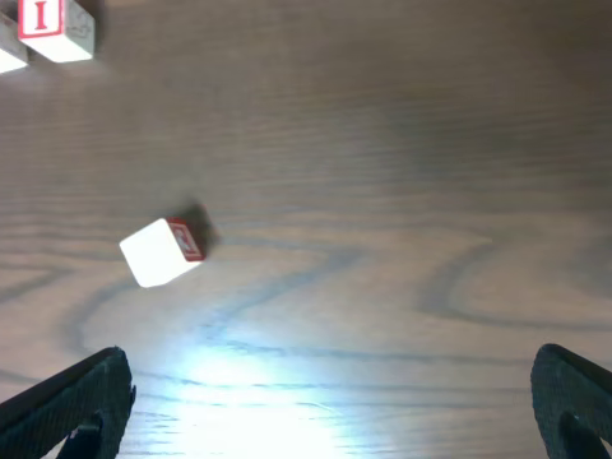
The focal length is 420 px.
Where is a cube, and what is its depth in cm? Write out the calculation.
Position in the image: (163, 253)
Edges: (148, 226), (175, 277)
Size in the image = √((175 − 148)² + (277 − 226)²) = 58 px
Real size ≈ 3.4 cm
Distance = focal length × real size / size in the image = 420 × 3.4 / 58 = 24.6 cm
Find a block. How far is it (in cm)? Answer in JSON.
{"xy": [55, 31], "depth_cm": 25.3}
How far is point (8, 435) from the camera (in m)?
0.064
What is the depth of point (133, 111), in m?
0.277
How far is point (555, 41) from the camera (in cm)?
25.4
